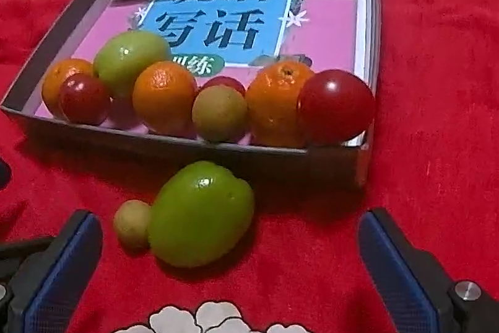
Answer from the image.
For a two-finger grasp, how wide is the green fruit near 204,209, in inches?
1.6
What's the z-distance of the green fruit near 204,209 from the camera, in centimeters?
15.5
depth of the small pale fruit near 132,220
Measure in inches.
7.0
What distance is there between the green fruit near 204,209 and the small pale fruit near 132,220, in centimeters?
4.6
